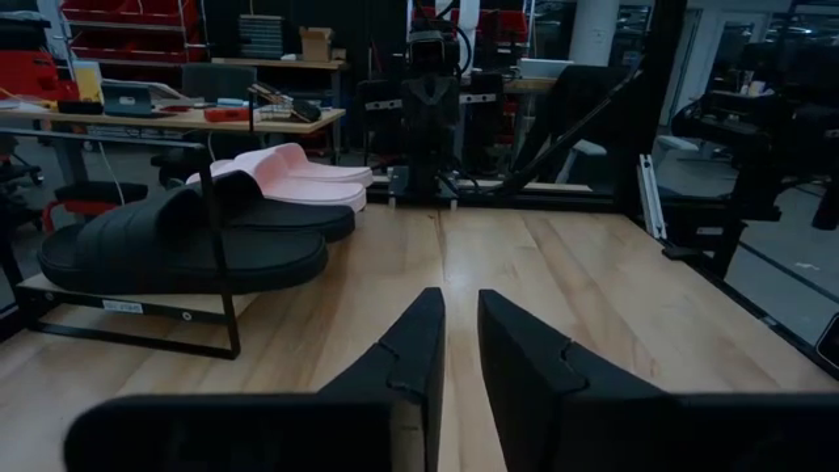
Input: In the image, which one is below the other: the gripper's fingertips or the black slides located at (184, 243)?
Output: The gripper's fingertips.
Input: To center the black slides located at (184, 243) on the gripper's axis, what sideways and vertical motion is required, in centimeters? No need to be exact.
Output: Left: 22 centimeters and down: 8 centimeters.
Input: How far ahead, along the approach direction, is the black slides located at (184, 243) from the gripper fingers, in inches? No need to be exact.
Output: About 10 inches.
